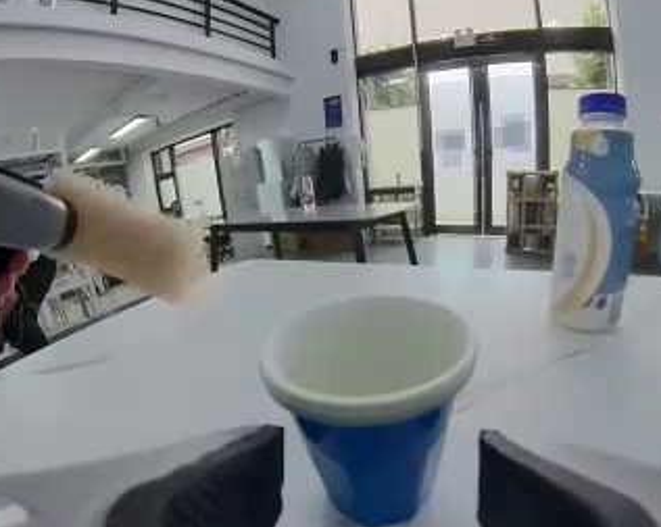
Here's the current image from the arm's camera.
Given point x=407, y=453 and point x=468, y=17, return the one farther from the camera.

point x=468, y=17

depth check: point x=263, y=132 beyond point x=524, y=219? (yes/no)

yes

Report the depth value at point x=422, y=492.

10 centimeters

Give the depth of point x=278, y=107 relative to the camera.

444 centimeters

